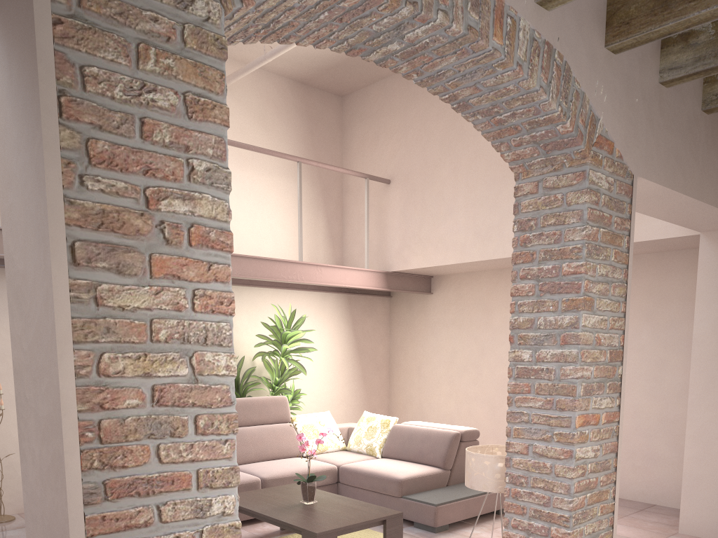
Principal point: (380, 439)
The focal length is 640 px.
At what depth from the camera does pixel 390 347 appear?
8.10 metres

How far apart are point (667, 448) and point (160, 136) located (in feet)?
17.1

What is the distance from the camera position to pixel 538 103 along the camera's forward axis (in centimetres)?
257

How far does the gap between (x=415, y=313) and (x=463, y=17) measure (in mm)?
5580

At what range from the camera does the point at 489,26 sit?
7.37 feet

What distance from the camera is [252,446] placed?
5.63 meters

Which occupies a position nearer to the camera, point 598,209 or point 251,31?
point 251,31

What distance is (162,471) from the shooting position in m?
1.60

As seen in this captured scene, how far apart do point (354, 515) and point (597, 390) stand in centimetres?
172

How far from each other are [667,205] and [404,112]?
12.6 ft

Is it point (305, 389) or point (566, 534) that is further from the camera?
point (305, 389)

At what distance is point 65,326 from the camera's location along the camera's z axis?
1.41m

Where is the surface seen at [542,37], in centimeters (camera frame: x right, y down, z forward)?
(63, -156, 247)

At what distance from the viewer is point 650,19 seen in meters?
2.61

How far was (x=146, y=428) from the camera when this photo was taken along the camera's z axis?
156cm

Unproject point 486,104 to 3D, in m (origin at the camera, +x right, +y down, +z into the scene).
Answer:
(0.45, -1.40, 2.66)

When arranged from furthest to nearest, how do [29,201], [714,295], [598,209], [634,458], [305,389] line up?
[305,389], [634,458], [714,295], [598,209], [29,201]

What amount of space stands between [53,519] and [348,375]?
20.5ft

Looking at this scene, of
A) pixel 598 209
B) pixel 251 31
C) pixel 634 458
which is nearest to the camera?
pixel 251 31

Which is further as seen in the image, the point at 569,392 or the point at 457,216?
the point at 457,216

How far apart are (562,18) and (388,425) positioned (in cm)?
388

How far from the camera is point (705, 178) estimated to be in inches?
142

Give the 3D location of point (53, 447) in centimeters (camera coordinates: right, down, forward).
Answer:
(-76, 2, 148)
